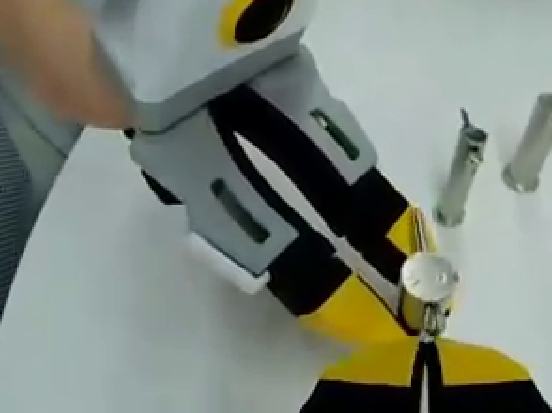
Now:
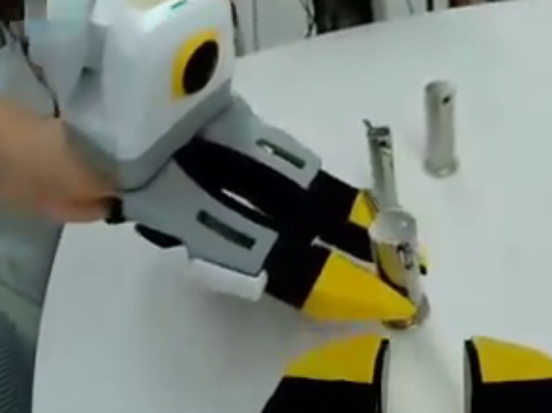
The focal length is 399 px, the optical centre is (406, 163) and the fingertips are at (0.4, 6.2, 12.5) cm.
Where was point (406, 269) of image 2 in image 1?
[426, 323]
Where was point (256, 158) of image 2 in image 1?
[304, 131]
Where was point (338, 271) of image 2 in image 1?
[353, 296]
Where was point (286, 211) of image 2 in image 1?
[321, 201]
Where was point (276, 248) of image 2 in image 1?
[290, 250]
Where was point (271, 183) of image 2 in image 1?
[313, 165]
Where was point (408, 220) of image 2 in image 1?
[450, 274]
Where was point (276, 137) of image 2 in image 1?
[336, 112]
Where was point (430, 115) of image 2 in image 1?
[533, 126]
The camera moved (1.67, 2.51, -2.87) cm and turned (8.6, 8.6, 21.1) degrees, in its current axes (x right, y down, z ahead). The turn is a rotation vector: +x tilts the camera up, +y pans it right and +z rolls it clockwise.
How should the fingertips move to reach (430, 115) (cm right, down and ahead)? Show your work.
Match in image 1: (533, 126)
Lens distortion: small
Corrected for the turn = (533, 126) rotated by (-8.6, -8.6, -21.1) degrees = (460, 154)
Shift in y = 154 - 115 = 39 px
Pixels from centre = 154 - 163 = -9 px
Depth = (focal length * move down - pixels from centre * move ahead) / shift = (399 * 2.51 - (-9) * (-2.87)) / 39 = (1001.49 - 25.83) / 39 = 975.66 / 39 = 25.0 cm
Right of the camera = (x - centre x) * depth / focal length = (430 - 406) * 25.0 / 399 = 1.5 cm
Down from the camera = (y - centre y) * depth / focal length = (115 - 163) * 25.0 / 399 = -3.0 cm
Offset = (right, down, depth) - fingertips = (1.5, -3.0, 25.0) - (0.4, 6.2, 12.5) = (1.1, -9.2, 12.5) cm
If I closed now, would that point be between the fingertips? no
